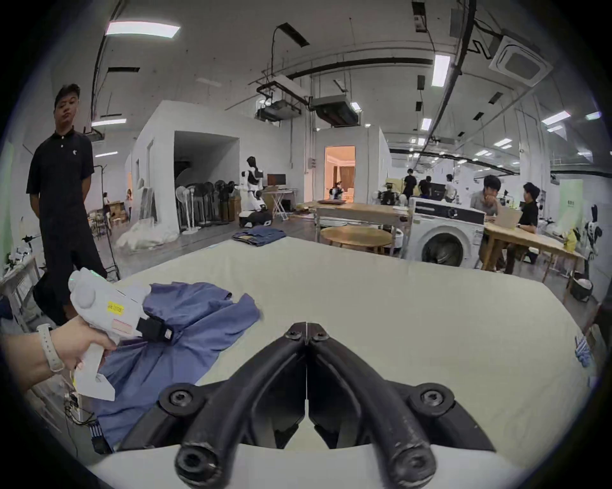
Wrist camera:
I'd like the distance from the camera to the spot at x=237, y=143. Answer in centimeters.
425.3
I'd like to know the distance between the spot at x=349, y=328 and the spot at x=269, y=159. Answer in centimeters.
582.2
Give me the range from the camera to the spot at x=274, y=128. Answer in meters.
5.181
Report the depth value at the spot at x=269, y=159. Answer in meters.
5.294
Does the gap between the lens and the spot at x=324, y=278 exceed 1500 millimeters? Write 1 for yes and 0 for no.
0
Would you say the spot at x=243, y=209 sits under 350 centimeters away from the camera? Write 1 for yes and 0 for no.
0
